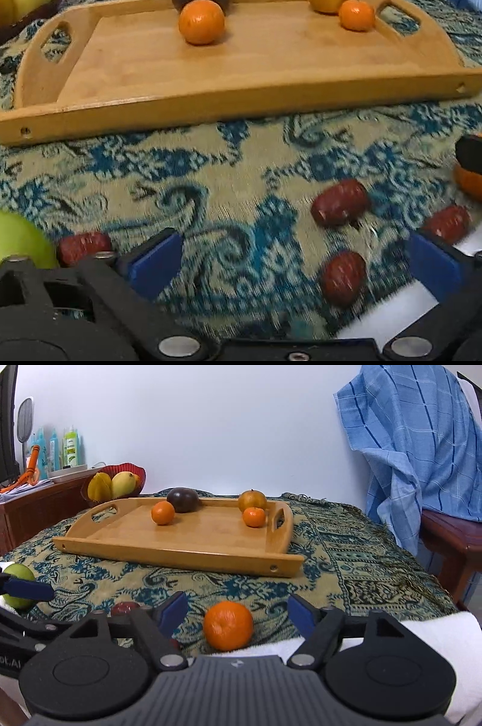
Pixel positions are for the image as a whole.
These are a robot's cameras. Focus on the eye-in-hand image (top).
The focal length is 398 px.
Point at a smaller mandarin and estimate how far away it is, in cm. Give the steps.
Pixel: (357, 15)
Edge pixels: (338, 11), (375, 20)
Size in the image = sqrt((375 - 338)^2 + (20 - 11)^2) = 38 px
Real size ≈ 3.8 cm
Depth = focal length * real size / size in the image = 398 * 3.8 / 38 = 39.8 cm
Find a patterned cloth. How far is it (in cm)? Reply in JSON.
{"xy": [204, 173], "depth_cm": 22.7}
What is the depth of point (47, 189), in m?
0.20
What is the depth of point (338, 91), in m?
0.27
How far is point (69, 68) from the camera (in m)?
0.30
